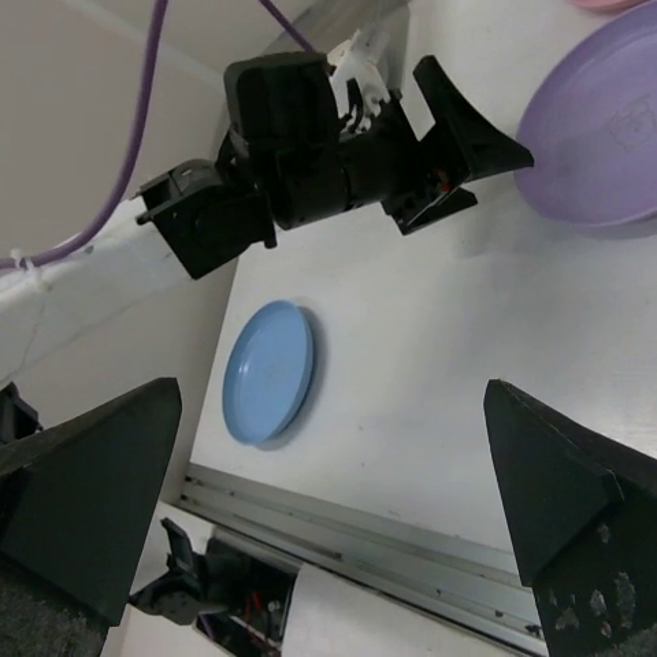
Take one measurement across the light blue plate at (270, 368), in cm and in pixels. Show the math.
Actual size ≈ 19.4 cm
Edges: (245, 442), (291, 305)
Size in the image = √((291 − 245)² + (442 − 305)²) = 145 px
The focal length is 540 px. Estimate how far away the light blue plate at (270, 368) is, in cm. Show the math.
Distance from the camera = focal length × actual size / size in the image = 540 × 19.4 / 145 = 72.2 cm
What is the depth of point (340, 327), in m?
0.66
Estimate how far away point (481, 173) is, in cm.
40.3
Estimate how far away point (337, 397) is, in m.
0.62
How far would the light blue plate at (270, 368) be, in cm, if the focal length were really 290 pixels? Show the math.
Distance from the camera = focal length × actual size / size in the image = 290 × 19.4 / 145 = 38.8 cm
